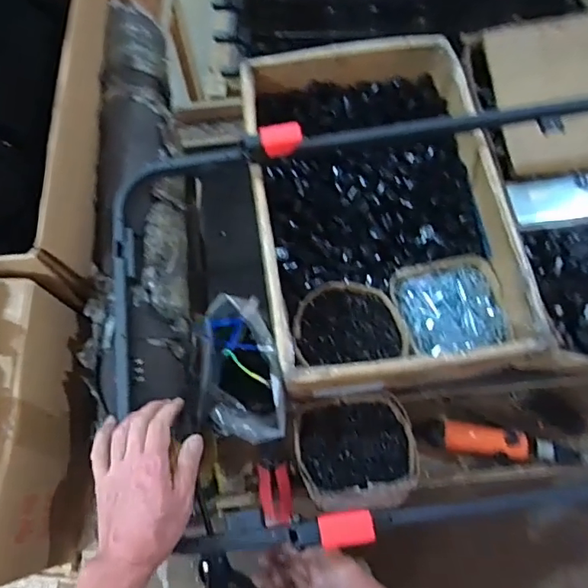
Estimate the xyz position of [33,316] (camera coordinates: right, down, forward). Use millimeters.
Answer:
(-326, 27, 644)

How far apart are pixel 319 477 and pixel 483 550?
3.228 feet

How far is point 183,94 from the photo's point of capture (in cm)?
139.1

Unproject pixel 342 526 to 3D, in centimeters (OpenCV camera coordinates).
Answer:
(4.6, 23.0, 55.6)

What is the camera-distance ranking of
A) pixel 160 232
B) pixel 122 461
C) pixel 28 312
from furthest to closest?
1. pixel 160 232
2. pixel 28 312
3. pixel 122 461

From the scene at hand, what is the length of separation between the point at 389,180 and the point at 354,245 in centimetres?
13.6

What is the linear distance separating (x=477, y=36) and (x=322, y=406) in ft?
2.244

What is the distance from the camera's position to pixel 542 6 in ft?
4.488

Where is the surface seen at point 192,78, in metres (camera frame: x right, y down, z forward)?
(-0.282, -0.600, 1.397)

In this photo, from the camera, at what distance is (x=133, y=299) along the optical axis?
685mm

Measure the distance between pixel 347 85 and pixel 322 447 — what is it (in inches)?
23.61

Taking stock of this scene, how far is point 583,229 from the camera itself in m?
0.868

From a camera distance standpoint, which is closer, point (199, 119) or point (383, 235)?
point (383, 235)

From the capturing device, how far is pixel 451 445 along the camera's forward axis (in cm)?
84.3

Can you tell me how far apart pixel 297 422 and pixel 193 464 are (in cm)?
25.5

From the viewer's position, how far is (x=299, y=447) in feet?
2.564

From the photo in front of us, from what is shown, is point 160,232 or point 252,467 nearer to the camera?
point 160,232

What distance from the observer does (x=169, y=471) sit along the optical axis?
0.570m

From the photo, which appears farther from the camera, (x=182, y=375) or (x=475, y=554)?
(x=475, y=554)

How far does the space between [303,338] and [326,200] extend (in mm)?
240

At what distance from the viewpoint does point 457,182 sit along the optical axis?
2.877 feet

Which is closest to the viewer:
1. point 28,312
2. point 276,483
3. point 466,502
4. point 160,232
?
point 28,312

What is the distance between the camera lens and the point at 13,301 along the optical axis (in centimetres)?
63.1
